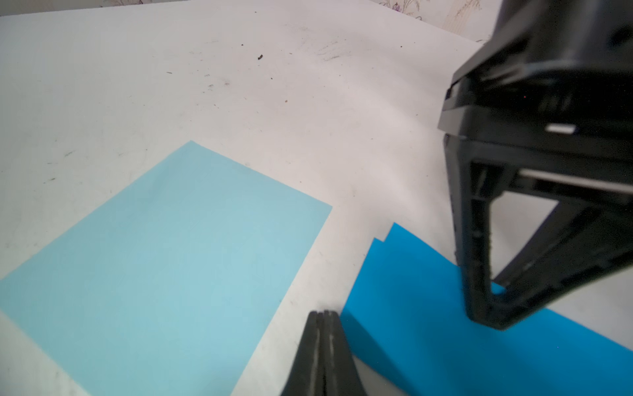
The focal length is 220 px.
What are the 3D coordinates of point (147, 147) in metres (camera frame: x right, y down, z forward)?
(-0.125, -0.034, 0.162)

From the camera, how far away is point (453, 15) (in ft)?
1.321

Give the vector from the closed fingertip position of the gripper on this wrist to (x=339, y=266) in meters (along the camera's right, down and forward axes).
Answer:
(0.011, -0.016, 0.024)

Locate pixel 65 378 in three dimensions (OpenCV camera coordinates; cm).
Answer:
(-9.7, 6.5, 8.5)

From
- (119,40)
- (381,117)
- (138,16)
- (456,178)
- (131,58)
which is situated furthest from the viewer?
(138,16)

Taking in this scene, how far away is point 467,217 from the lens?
0.079 metres

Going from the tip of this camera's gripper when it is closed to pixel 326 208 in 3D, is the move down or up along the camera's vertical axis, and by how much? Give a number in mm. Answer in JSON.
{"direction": "up", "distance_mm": 44}

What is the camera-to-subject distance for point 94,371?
8.7 cm

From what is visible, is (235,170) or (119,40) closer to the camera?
(235,170)

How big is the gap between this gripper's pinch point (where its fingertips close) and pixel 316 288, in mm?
18

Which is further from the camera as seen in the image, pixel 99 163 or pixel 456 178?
pixel 99 163

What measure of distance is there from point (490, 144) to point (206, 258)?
12.9 centimetres

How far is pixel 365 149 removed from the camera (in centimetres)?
17.8

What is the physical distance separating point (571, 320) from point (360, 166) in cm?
13.6

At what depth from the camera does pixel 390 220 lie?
139 mm

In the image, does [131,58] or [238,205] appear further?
[131,58]

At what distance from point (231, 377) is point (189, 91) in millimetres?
220

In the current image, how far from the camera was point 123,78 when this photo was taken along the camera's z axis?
21.7 centimetres

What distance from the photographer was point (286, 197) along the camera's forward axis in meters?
0.144

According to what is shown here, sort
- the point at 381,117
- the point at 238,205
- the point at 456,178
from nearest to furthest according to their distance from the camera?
the point at 456,178, the point at 238,205, the point at 381,117

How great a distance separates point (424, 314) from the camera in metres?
0.107

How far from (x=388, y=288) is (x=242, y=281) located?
7.4 centimetres

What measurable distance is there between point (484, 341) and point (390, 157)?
0.387ft

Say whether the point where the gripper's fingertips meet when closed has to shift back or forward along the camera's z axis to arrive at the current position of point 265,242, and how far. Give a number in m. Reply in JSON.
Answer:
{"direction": "forward", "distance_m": 0.029}

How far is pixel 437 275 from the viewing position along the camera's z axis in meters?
0.120

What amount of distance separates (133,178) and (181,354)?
0.109m

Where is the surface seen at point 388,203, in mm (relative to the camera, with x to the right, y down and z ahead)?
(47, 4, 147)
